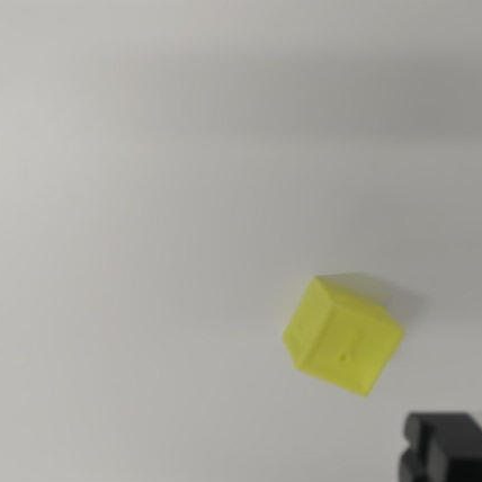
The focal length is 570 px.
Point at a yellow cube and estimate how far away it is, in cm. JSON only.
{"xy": [344, 336], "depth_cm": 37.9}
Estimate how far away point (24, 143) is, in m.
0.389
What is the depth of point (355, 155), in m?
0.394
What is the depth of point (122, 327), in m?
0.431
